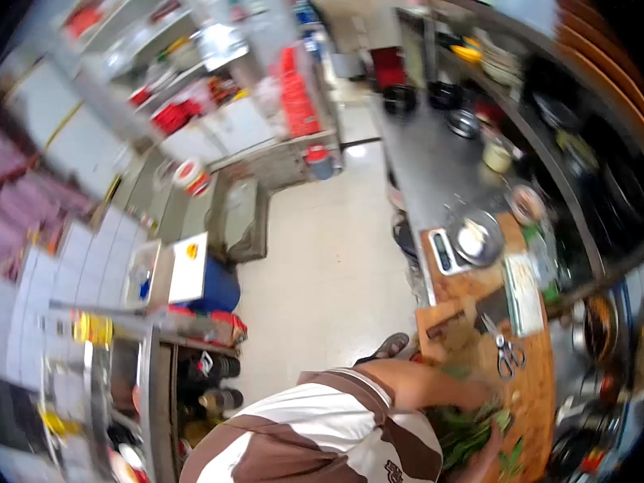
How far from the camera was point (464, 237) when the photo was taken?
60.4 cm

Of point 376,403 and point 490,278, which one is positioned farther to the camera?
point 490,278

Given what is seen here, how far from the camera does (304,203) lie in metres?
1.825

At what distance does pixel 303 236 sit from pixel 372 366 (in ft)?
4.638

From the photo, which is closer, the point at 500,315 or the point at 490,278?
the point at 500,315

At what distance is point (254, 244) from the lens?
5.213 ft

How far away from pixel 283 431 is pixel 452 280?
23.16 inches

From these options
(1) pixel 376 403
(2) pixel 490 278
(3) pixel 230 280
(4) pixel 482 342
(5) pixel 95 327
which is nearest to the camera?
(1) pixel 376 403

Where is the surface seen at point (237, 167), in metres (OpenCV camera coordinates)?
(-0.600, -0.545, 1.661)

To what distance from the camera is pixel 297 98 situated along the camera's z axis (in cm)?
130.3

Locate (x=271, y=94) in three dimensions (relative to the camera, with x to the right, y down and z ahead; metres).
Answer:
(-0.288, -0.887, 1.271)

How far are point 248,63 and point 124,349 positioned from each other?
5.769 feet

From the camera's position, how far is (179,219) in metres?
1.542

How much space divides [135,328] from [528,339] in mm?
1735

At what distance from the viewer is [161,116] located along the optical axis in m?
1.180

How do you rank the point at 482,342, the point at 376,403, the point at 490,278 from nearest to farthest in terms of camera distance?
the point at 376,403, the point at 482,342, the point at 490,278

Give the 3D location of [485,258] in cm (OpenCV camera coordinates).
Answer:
(44.8, 4.1, 56.7)

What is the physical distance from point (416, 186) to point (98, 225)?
1590 millimetres

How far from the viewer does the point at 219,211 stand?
1.681 metres

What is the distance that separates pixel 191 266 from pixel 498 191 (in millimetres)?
1489

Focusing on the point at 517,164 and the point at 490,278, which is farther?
the point at 517,164

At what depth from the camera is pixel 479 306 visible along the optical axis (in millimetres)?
529

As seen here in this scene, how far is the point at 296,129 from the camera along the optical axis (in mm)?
1502
